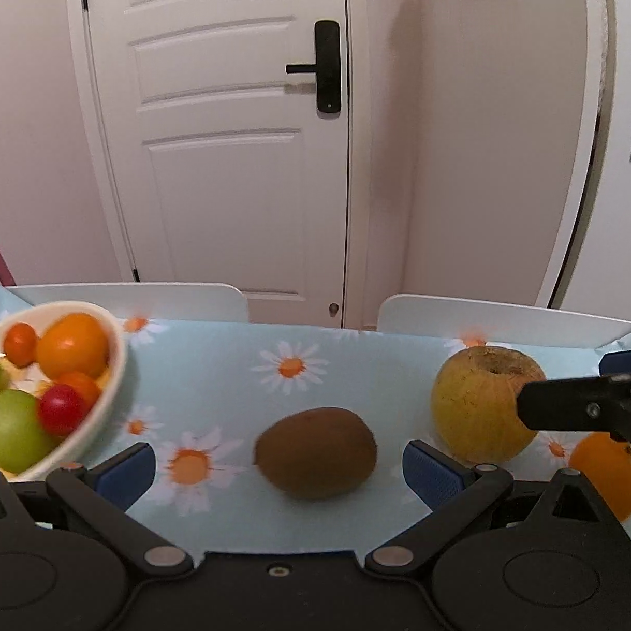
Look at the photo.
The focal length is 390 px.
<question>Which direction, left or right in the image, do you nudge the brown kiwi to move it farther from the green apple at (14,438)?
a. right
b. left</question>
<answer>a.</answer>
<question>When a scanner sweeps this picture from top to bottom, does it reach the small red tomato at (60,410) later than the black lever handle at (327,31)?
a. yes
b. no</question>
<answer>a.</answer>
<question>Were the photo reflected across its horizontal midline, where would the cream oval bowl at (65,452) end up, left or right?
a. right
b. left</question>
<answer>b.</answer>
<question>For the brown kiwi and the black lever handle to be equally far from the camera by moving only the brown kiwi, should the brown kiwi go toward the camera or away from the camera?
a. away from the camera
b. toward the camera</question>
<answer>a.</answer>
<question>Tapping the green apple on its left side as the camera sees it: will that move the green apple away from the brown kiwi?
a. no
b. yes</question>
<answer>a.</answer>
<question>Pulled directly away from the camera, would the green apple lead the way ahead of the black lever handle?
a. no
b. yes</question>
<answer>a.</answer>
